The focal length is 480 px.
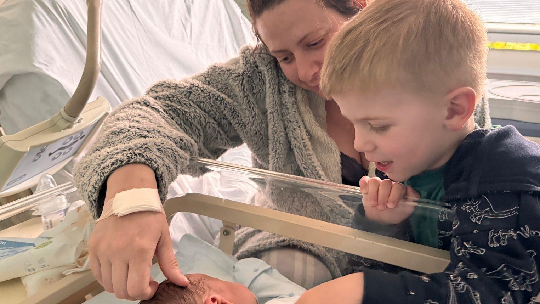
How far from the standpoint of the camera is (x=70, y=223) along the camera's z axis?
89cm

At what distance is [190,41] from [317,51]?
1.25 meters

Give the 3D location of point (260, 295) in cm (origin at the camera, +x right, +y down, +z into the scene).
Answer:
(-2, 26, 87)

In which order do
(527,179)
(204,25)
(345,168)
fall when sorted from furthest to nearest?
1. (204,25)
2. (345,168)
3. (527,179)

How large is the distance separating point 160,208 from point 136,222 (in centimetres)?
5

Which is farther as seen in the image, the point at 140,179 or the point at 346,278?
the point at 140,179

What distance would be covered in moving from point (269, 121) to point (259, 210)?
26 cm

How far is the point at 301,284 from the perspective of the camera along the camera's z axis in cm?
87

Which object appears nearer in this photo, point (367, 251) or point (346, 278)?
point (346, 278)

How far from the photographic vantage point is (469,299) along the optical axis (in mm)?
604

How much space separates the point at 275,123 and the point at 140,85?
2.74 feet

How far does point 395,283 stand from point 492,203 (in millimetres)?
172

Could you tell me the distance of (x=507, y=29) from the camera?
2493 mm

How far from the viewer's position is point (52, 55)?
4.65 ft

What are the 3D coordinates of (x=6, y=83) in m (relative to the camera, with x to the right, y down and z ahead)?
(-0.72, -0.19, 1.33)

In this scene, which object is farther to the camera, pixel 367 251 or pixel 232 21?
pixel 232 21

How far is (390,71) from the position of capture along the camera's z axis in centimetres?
67

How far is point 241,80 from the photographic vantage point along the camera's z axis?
43.8 inches

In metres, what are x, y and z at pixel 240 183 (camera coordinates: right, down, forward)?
(-0.06, 0.06, 0.97)

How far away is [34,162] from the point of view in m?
0.95

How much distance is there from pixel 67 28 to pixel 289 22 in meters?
0.90

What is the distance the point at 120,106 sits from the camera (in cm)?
101

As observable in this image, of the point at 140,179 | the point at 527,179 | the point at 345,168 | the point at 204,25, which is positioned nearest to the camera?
the point at 527,179
